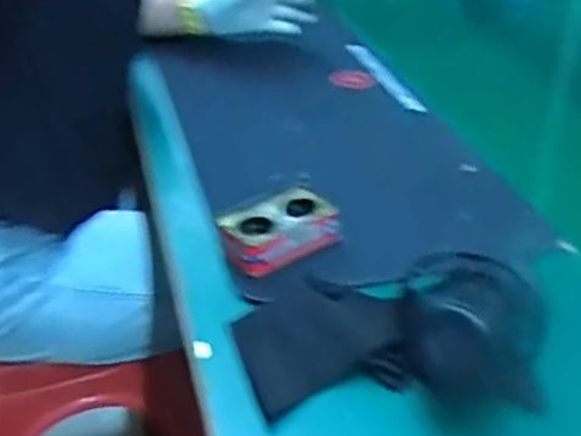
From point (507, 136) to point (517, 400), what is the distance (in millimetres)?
1255

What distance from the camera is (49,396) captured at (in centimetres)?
97.4

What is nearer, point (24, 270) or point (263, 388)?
point (263, 388)

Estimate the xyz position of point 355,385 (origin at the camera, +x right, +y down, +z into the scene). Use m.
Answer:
(0.046, 0.118, 0.538)

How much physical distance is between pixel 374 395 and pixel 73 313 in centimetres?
45.3

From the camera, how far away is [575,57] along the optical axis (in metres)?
1.543

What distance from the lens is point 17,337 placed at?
88.0cm

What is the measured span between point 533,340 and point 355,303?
14.0cm

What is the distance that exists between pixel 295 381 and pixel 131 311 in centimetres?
37.8

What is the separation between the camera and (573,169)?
1.627 meters

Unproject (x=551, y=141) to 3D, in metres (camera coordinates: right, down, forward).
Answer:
(0.554, -0.162, 1.625)

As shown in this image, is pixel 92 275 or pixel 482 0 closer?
pixel 92 275

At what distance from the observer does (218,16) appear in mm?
1050

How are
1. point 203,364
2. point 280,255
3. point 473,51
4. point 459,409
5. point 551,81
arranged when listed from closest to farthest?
point 459,409
point 203,364
point 280,255
point 551,81
point 473,51

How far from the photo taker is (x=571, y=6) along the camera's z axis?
148.1cm

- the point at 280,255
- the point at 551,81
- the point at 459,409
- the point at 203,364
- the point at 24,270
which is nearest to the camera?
the point at 459,409

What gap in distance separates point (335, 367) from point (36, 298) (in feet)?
1.479

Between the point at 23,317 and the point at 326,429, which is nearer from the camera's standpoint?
the point at 326,429

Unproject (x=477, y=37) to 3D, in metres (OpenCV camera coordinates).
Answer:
(0.435, -0.421, 1.789)

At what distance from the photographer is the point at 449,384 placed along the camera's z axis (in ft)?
1.692

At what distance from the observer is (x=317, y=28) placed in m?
1.102

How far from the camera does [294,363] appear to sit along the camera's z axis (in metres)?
0.542

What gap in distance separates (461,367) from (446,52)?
1.405 meters
